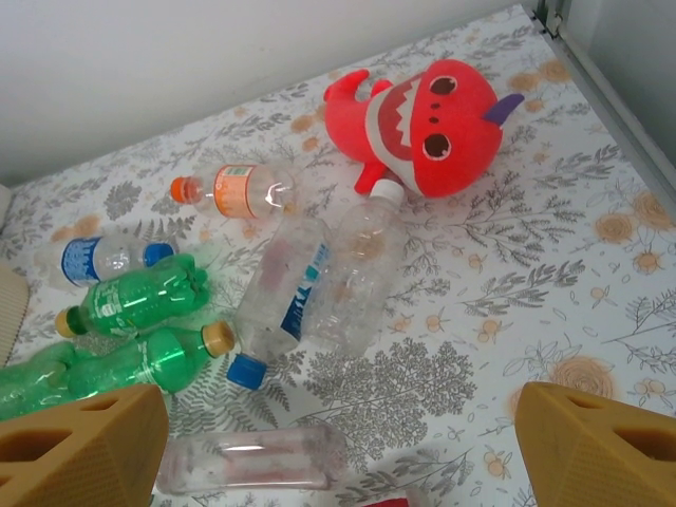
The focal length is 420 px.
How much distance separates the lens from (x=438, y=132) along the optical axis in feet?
1.16

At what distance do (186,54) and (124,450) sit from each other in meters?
0.59

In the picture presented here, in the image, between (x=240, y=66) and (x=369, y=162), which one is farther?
(x=240, y=66)

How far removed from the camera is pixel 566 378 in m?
0.32

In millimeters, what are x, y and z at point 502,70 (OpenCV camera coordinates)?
(188, -210, 476)

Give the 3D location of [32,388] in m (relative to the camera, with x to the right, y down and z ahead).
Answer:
(-0.287, 0.127, 0.385)

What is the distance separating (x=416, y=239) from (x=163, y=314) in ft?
0.85

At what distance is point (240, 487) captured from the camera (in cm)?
31.4

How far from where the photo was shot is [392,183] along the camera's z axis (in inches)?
15.45

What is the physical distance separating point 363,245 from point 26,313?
0.44 metres

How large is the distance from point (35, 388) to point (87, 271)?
12.2 centimetres

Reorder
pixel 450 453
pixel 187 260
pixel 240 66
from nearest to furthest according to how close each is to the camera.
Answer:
pixel 450 453 → pixel 187 260 → pixel 240 66

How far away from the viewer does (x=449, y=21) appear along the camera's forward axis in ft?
1.90

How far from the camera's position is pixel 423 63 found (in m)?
0.52

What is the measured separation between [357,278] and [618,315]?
21.1 cm

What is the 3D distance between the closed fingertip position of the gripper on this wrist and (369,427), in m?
0.27

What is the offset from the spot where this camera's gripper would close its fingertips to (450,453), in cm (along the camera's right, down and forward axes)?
(8.4, 11.9, 22.1)

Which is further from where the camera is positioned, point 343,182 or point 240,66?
point 240,66

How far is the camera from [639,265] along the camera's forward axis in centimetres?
33.9

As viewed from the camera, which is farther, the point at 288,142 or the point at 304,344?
the point at 288,142

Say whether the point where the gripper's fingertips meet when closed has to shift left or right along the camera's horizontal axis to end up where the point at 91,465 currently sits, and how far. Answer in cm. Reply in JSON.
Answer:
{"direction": "left", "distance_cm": 4.1}

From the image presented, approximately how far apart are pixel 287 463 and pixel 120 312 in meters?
0.22

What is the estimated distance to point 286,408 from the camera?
36.6 centimetres

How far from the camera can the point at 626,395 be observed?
301 mm

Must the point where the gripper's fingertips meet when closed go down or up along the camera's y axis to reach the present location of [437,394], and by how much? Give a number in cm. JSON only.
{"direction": "down", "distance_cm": 8.1}

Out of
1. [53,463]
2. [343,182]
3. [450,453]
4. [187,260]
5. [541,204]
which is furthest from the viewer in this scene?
[343,182]

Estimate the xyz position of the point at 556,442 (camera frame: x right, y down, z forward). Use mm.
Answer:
(41, 36, 79)
